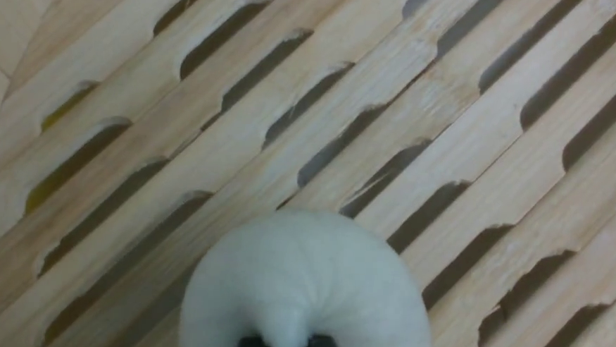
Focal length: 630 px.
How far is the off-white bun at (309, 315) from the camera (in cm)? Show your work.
Physical span ≈ 5.0 cm
Edges: (184, 300), (430, 331)
Span in the image = √((430 - 184)² + (331 - 300)²) = 248 px
Depth = focal length × physical span / span in the image = 630 × 5.0 / 248 = 12.7 cm
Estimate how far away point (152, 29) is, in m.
0.17
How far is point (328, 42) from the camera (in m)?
0.17
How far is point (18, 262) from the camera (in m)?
0.16
